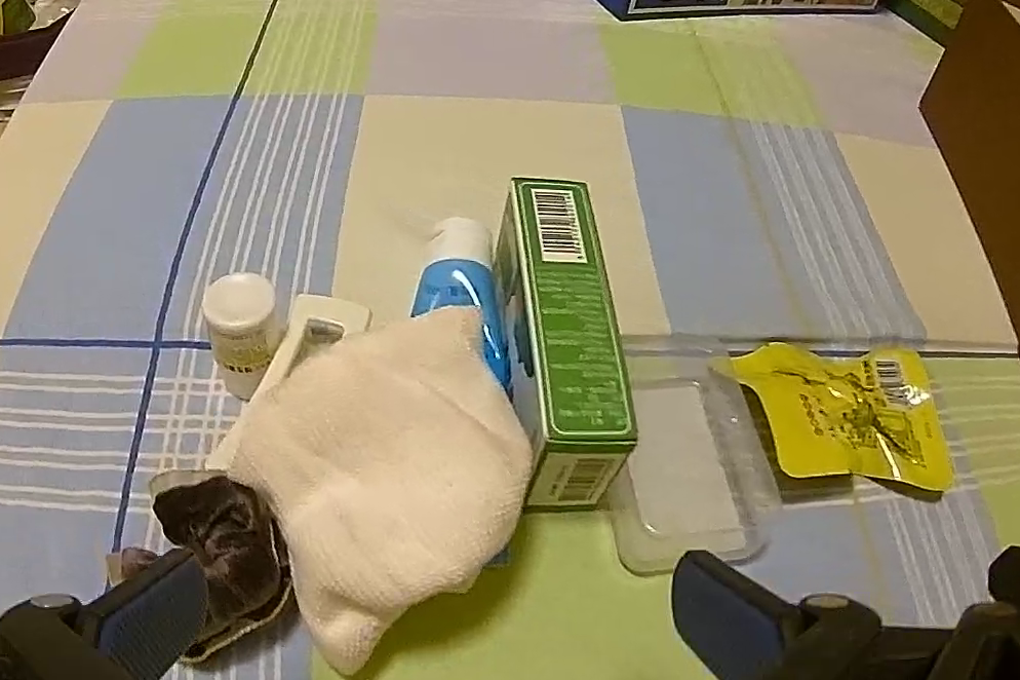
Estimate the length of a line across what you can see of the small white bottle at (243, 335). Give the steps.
Real size ≈ 2.6 cm
Opposite edges: (210, 341), (281, 330)
Size in pixels = √((281 - 210)² + (341 - 330)²) = 72 px
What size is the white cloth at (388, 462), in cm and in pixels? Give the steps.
Real size ≈ 7.9 cm
Opposite edges: (330, 347), (454, 591)
Size in pixels = √((454 - 330)² + (591 - 347)²) = 274 px
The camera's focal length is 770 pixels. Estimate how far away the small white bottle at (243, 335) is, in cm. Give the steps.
Depth = focal length · real size / size in pixels = 770 · 2.6 / 72 = 27.8 cm
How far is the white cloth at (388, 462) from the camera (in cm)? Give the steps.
Depth = focal length · real size / size in pixels = 770 · 7.9 / 274 = 22.2 cm
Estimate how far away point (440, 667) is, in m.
0.24
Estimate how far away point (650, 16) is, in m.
0.48
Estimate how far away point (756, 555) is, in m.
0.27
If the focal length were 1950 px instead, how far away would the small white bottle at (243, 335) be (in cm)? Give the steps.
Depth = focal length · real size / size in pixels = 1950 · 2.6 / 72 = 70.4 cm
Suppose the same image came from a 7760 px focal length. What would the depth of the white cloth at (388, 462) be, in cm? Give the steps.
Depth = focal length · real size / size in pixels = 7760 · 7.9 / 274 = 223.7 cm
